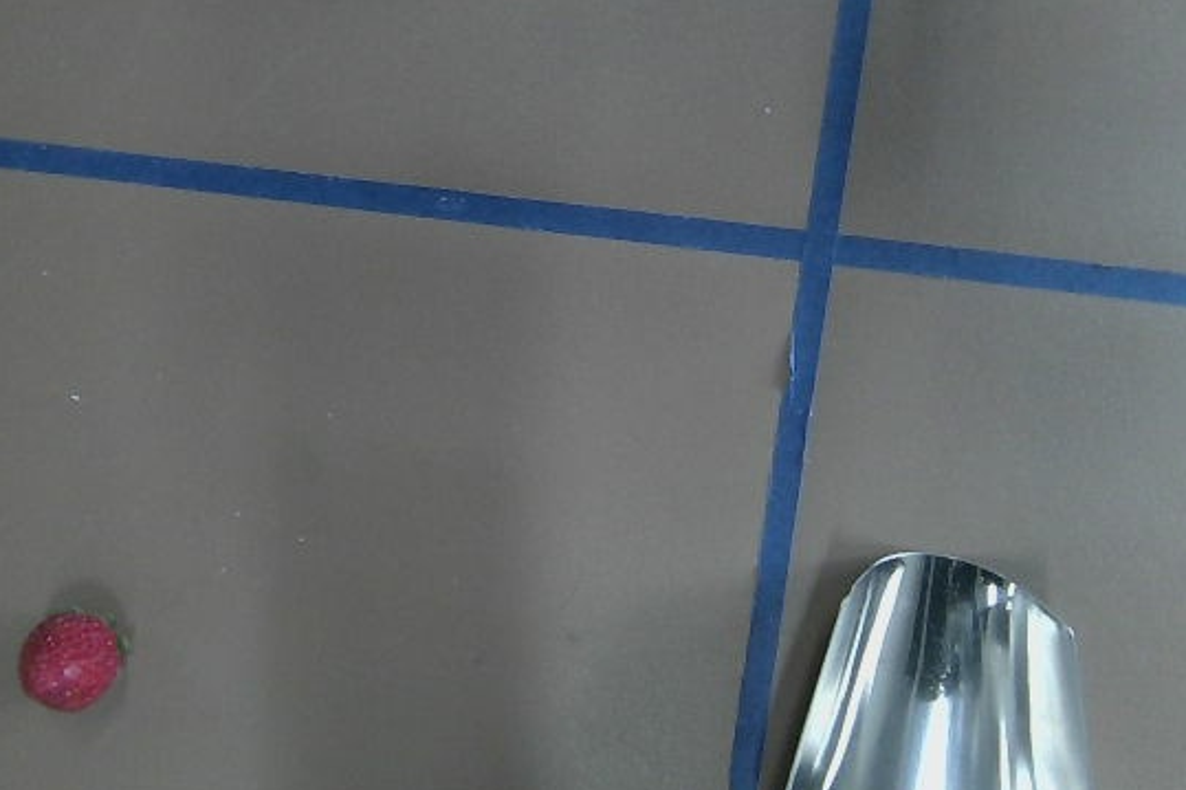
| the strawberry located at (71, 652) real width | 3.0 cm |
